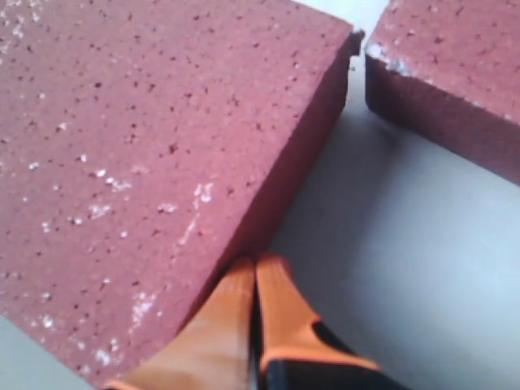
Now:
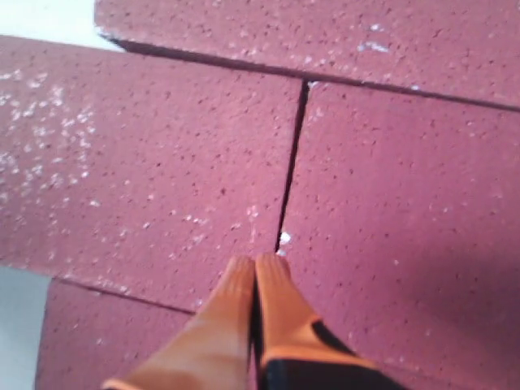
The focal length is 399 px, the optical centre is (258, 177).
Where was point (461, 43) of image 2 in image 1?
out of view
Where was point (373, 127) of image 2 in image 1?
out of view
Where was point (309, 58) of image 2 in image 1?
out of view
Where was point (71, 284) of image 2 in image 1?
out of view
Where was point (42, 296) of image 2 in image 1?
out of view
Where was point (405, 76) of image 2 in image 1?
out of view
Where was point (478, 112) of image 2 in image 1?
out of view
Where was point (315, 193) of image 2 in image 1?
out of view
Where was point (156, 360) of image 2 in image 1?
on the gripper
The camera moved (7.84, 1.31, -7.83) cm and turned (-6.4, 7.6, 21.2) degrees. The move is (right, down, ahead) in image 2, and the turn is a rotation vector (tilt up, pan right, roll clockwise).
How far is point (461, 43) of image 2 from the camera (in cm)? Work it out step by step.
Same point in image 1: out of view, so can't triangulate
Depth ≈ 16.8 cm
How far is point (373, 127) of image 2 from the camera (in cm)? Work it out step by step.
Same point in image 1: out of view, so can't triangulate
Depth ≈ 17.6 cm
